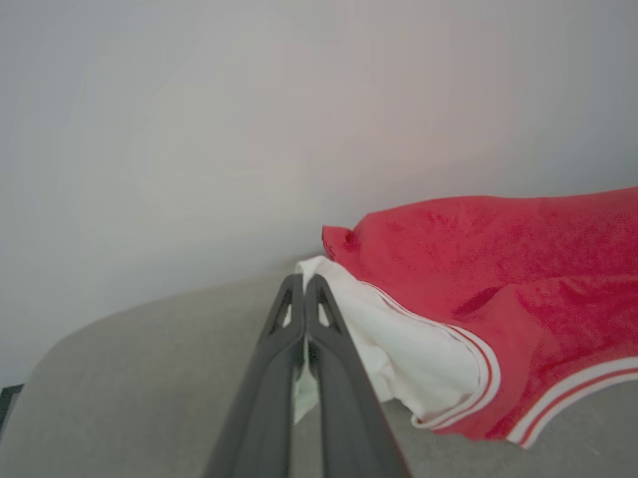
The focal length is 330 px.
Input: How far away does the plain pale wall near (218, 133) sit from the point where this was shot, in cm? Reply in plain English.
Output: From where the picture was taken, the plain pale wall near (218, 133) is about 34.6 cm away.
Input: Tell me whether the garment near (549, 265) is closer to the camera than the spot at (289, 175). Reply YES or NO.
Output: YES
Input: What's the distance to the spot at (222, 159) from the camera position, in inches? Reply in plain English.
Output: Measured from the camera, the spot at (222, 159) is 14.6 in away.
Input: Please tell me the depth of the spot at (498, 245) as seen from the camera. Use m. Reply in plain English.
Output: The z-distance from the camera to the spot at (498, 245) is 0.304 m.
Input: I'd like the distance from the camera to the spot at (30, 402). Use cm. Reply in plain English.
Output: The depth of the spot at (30, 402) is 27.3 cm.
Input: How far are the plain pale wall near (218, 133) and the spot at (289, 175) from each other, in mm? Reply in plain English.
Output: The actual distance between the plain pale wall near (218, 133) and the spot at (289, 175) is close to 97 mm.
